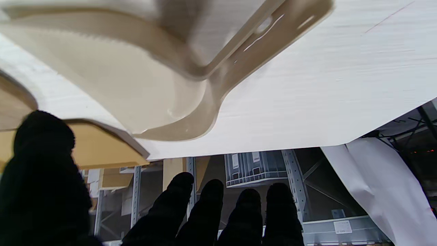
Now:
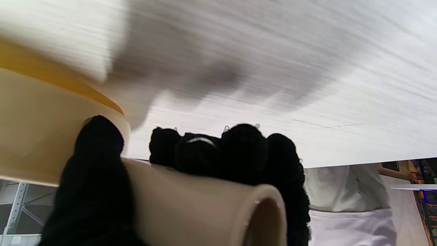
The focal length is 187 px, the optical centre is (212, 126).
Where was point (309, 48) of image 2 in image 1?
out of view
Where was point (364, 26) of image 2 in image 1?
out of view
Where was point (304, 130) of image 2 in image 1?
[363, 36]
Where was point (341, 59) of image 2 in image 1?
out of view
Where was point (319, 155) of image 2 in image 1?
[401, 78]
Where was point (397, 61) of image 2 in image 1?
out of view
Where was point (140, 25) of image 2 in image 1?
out of view
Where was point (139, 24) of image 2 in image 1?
out of view
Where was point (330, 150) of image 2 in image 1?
[410, 63]
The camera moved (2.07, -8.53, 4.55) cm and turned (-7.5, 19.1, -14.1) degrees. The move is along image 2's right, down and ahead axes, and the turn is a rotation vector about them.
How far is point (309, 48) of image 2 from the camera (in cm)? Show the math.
Match in image 1: out of view, so can't triangulate
Depth by eye ≈ 7.3 cm
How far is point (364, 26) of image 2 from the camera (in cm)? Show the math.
Match in image 1: out of view, so can't triangulate
Depth by eye ≈ 6.2 cm
